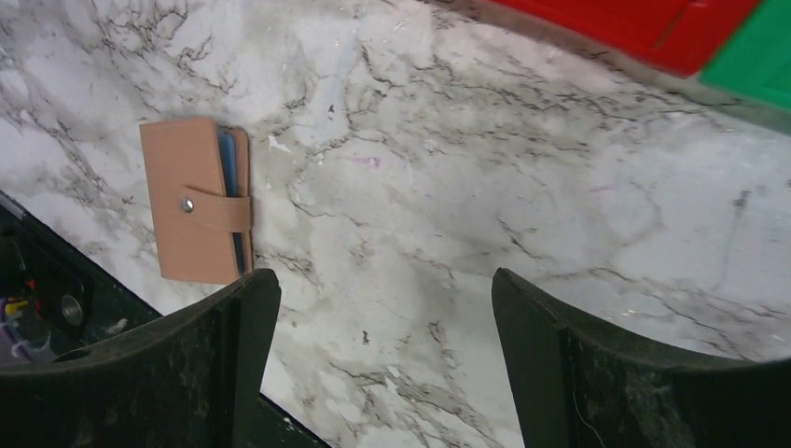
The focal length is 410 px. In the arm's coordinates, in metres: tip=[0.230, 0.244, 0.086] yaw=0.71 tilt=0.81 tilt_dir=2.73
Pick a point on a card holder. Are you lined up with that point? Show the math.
Card holder: pixel (196, 153)
Going straight down, the gripper lands at: (444, 241)
Error right in the image ≈ -0.147 m
Error up in the image ≈ 0.048 m
Image right, in the arm's axes = (cos(yaw), sin(yaw)) = (cos(0.71), sin(0.71)) = (0.758, 0.652)
Image up, in the arm's axes = (-sin(yaw), cos(yaw)) = (-0.652, 0.758)
Move = error right · image right + error up · image up = -0.147 · (0.758, 0.652) + 0.048 · (-0.652, 0.758) = (-0.143, -0.059) m
New position = tip + move = (0.230, 0.244) + (-0.143, -0.059) = (0.087, 0.185) m
Length of the move = √((-0.143)² + (-0.059)²) = 0.155 m
Lined up (within 0.02 m)? 0.155 ≥ 0.02, so no
